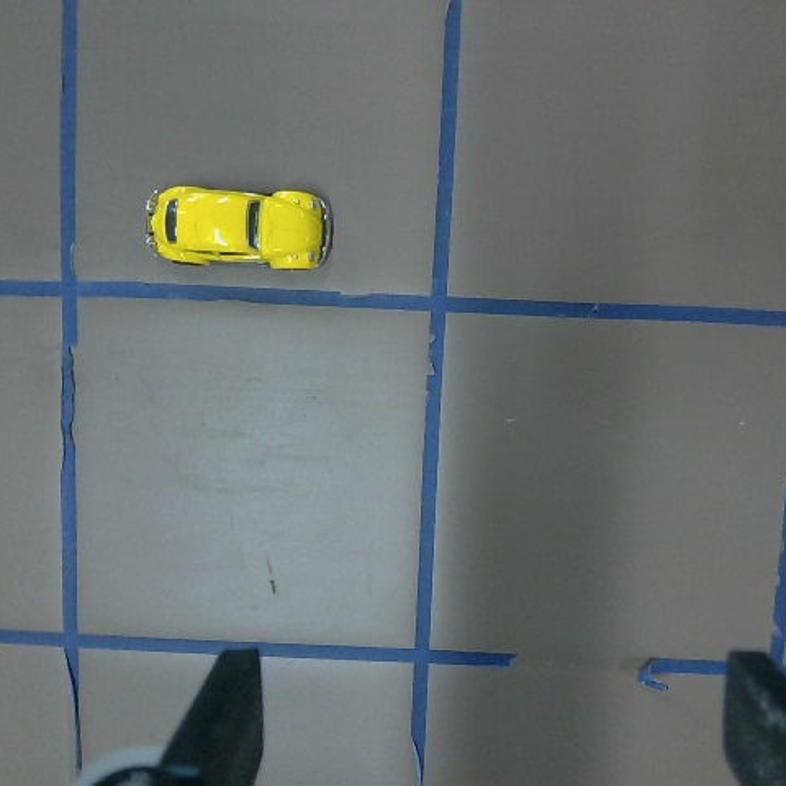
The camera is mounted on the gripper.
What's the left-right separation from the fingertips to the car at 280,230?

103 millimeters left

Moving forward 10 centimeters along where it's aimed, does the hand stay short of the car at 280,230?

yes

